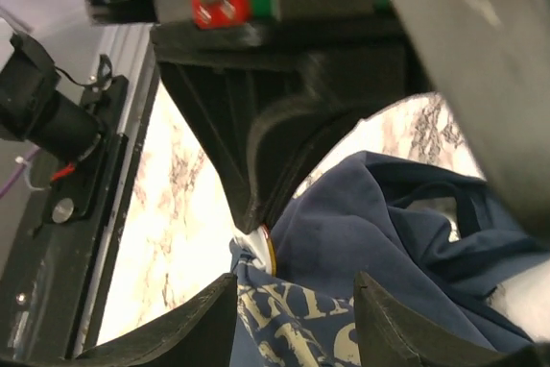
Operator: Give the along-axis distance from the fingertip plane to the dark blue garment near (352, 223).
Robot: 5.3 cm.
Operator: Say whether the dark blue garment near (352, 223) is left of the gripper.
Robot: No.
